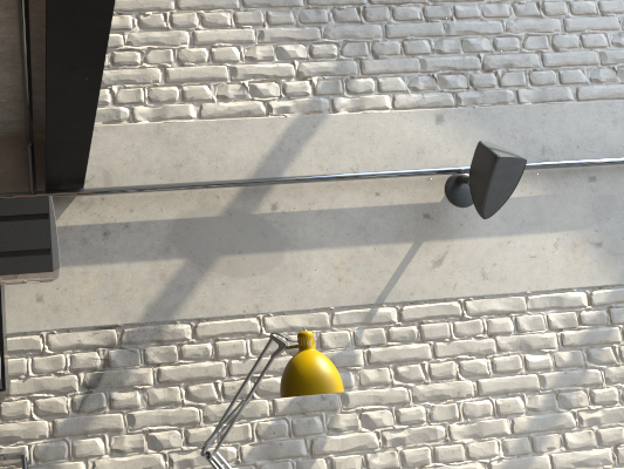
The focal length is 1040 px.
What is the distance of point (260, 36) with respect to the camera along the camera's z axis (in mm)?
4203

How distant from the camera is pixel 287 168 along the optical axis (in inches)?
163

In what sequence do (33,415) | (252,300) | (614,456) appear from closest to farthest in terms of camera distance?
(33,415)
(252,300)
(614,456)

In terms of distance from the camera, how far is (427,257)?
4.21 meters

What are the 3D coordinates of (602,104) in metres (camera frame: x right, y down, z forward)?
(1.23, -0.55, 4.53)

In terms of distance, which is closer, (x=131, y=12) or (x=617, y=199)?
(x=131, y=12)

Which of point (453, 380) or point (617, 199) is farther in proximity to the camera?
point (617, 199)

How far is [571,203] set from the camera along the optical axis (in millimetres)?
4410

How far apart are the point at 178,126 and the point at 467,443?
1659 mm

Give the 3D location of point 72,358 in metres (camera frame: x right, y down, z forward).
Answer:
(-0.89, 0.46, 3.80)

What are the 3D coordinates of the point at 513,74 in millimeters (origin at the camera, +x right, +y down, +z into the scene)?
(845, -677, 4452)

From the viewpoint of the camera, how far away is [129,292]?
12.8 ft

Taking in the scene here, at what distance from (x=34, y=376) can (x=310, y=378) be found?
45.0 inches

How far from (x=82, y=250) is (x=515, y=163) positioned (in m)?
1.68

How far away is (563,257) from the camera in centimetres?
436

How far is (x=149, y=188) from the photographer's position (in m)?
3.92

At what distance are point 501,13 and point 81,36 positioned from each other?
2588 millimetres

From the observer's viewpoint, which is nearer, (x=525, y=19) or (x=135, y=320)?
(x=135, y=320)

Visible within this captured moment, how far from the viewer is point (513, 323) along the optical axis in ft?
14.0

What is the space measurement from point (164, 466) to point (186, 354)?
0.41m

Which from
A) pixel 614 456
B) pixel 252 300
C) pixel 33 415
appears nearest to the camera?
pixel 33 415

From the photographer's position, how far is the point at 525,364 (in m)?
4.24

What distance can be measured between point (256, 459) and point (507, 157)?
1.47m
